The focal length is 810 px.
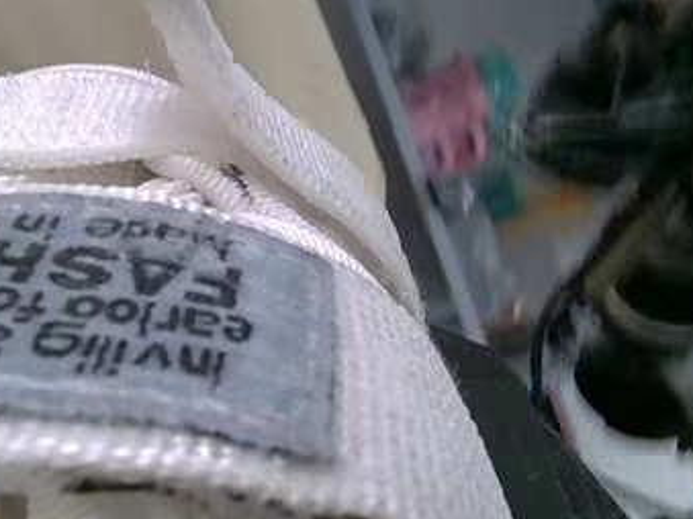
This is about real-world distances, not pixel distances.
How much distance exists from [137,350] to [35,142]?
2.9 cm

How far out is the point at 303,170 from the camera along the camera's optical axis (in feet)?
0.231

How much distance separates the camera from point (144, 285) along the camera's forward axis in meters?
0.054

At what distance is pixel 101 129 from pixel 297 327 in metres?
0.029

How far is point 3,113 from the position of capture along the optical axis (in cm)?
7.3

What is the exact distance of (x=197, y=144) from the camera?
0.232 feet

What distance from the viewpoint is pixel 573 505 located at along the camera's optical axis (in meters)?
0.065

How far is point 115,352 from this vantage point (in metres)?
0.050

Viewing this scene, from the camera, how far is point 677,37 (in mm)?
191

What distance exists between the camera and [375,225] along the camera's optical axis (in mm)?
74

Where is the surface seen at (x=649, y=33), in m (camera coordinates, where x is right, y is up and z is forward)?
(0.069, 0.052, 0.191)

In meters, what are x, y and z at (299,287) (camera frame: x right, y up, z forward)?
(-0.003, -0.002, 0.057)

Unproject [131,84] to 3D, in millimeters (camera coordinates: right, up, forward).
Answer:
(-20, 16, 76)

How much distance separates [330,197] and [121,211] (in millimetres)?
19

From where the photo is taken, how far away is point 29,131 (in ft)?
0.231
